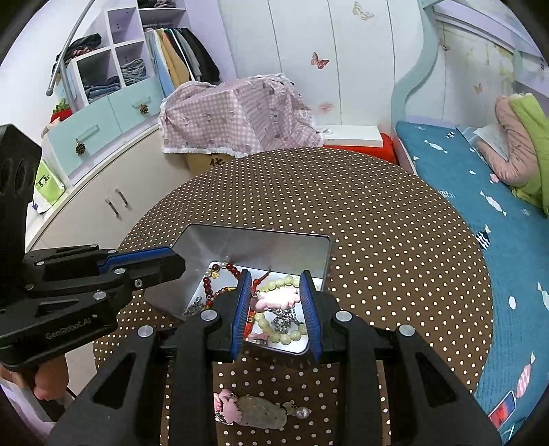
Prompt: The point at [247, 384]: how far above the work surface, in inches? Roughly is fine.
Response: 0in

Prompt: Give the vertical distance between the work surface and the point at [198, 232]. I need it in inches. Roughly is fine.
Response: 2in

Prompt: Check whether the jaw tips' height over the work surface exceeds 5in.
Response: No

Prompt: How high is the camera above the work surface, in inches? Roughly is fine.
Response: 7in

